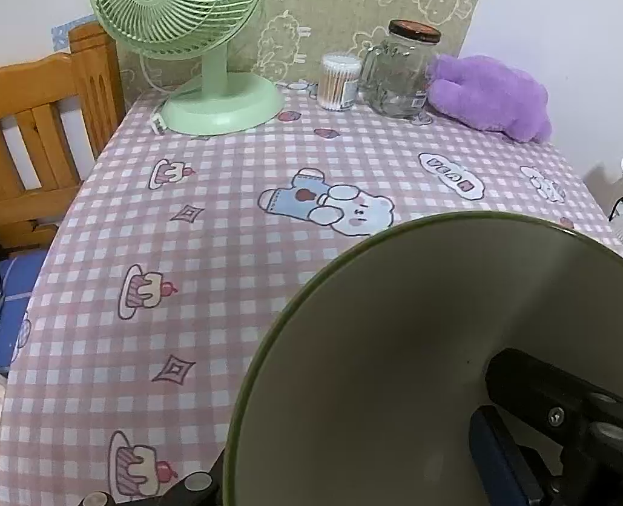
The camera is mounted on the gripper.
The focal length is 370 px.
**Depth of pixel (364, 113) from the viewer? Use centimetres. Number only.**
51.3

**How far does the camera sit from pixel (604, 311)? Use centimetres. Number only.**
8.2

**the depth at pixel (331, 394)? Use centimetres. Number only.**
8.5

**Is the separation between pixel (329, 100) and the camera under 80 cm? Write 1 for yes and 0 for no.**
1

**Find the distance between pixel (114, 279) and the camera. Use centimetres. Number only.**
29.5

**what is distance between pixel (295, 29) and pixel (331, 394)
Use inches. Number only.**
22.4

